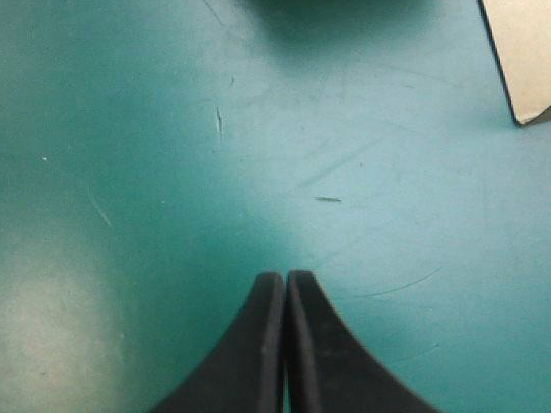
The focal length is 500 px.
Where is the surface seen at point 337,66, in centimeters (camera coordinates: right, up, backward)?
(2.4, 5.4, -19.1)

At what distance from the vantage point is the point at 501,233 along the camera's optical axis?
188 millimetres

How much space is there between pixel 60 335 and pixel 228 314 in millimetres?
59

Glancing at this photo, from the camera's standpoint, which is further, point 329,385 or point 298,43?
point 298,43

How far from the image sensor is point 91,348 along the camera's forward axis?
182mm

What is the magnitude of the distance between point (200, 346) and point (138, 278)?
3.3 centimetres

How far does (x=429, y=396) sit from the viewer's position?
7.24 inches

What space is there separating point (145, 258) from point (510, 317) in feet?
0.442

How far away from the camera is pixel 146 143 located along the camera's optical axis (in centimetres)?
18.7

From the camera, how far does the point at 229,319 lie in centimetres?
18.4

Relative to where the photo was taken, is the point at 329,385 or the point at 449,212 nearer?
the point at 329,385

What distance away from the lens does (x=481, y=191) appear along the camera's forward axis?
0.189 metres

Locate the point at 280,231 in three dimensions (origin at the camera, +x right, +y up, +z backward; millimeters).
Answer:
(2, -9, -186)

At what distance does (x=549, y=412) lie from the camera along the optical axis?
0.184 metres

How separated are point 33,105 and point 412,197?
0.145 meters

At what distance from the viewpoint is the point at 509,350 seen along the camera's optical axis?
0.186 meters

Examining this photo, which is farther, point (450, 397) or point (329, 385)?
point (450, 397)

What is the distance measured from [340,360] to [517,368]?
13.4 cm

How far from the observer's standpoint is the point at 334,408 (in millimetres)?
67

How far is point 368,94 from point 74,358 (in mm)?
143

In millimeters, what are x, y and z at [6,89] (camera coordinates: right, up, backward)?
(-100, 43, -187)
